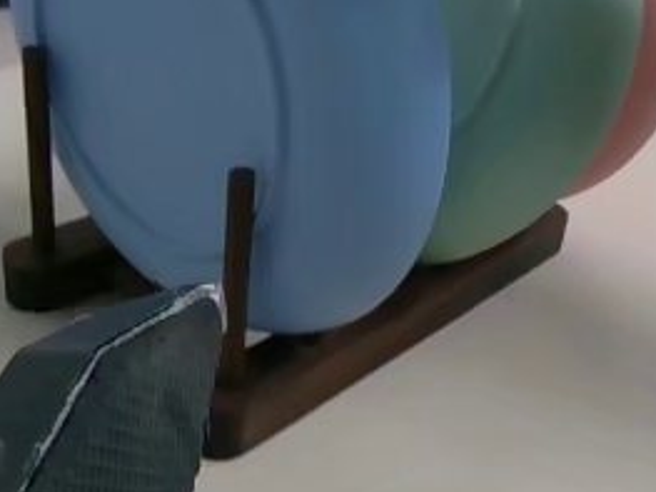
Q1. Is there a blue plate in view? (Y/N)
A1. Y

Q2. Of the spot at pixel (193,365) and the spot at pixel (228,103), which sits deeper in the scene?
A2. the spot at pixel (228,103)

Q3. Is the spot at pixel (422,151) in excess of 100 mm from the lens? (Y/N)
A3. Y

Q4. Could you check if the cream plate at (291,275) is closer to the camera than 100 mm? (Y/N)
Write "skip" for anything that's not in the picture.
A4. skip

